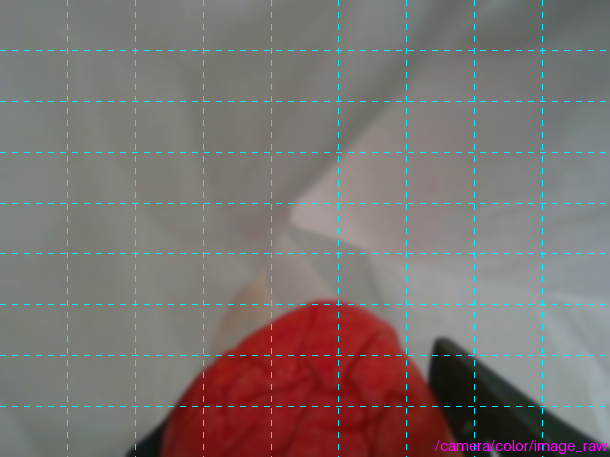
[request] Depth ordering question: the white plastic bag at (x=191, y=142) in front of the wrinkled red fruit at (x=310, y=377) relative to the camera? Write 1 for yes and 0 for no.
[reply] 0
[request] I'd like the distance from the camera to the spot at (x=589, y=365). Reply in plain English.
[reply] The estimated depth of the spot at (x=589, y=365) from the camera is 25.9 centimeters.
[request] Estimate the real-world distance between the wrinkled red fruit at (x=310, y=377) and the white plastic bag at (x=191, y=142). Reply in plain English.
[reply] The direct distance between the wrinkled red fruit at (x=310, y=377) and the white plastic bag at (x=191, y=142) works out to 16.4 centimeters.
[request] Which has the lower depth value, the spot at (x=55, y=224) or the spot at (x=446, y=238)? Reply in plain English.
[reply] Between the spot at (x=55, y=224) and the spot at (x=446, y=238), the lens is nearest to the spot at (x=55, y=224).
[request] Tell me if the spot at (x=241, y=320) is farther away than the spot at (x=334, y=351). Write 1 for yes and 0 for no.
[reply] 1
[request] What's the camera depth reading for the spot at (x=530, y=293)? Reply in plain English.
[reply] By my estimate, the spot at (x=530, y=293) is 27.7 centimeters from the camera.
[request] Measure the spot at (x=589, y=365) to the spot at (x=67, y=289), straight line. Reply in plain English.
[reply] In the real scene, the spot at (x=589, y=365) and the spot at (x=67, y=289) are separated by 32.4 centimeters, point to point.
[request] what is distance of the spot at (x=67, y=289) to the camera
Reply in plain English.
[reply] The distance from the camera to the spot at (x=67, y=289) is 15.3 centimeters.
